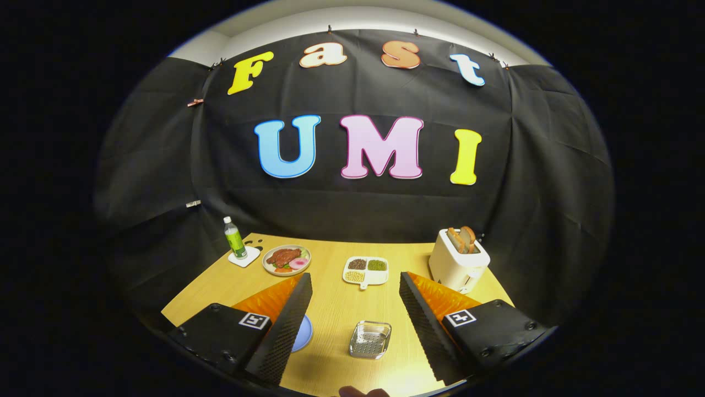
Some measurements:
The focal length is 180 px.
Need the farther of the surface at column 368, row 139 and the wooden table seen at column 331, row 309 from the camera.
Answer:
surface at column 368, row 139
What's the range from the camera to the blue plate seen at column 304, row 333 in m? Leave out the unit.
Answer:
0.325
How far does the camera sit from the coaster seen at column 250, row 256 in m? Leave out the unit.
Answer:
0.673
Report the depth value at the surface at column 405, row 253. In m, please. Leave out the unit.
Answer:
0.733
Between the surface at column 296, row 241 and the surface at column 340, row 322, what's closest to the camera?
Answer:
surface at column 340, row 322
